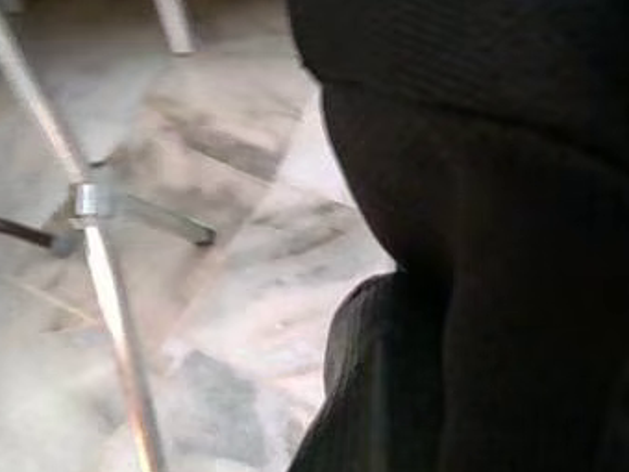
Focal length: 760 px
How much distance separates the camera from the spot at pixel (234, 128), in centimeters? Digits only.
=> 127.6
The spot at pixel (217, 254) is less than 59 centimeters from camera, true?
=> no
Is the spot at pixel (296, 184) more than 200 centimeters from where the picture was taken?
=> no
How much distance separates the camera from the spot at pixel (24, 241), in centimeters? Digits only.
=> 109.5
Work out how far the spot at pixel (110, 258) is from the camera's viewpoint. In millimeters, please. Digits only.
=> 774
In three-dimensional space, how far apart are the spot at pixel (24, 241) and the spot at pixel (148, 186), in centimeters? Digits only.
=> 20.3
